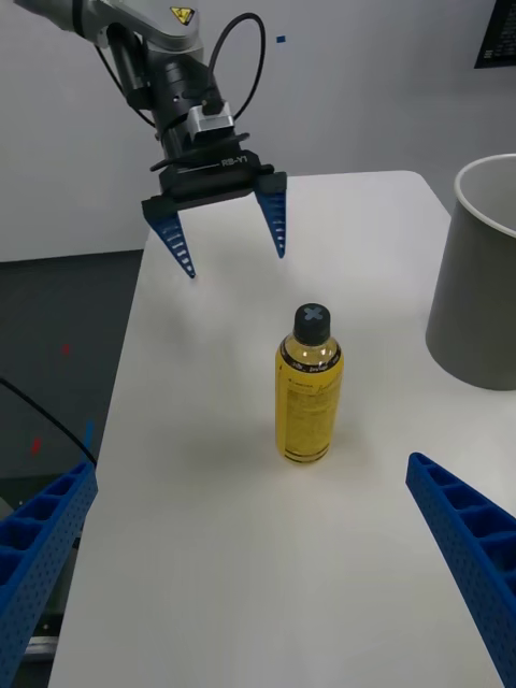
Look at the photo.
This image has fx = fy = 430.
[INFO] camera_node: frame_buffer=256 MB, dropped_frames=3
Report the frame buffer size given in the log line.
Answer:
The frame buffer size is 256 MB.
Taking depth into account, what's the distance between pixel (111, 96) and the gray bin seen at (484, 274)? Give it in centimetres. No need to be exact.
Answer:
145
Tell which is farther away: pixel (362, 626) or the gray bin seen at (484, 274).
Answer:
gray bin seen at (484, 274)
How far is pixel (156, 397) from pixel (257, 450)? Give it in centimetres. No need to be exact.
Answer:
14
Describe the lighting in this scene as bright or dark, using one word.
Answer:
Bright
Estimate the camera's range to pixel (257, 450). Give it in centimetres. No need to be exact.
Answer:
46
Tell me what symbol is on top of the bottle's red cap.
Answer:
The bottle's cap is black rather than red, and it has a light X-shaped mark on top.
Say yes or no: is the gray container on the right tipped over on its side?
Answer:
No, the gray container is standing upright.
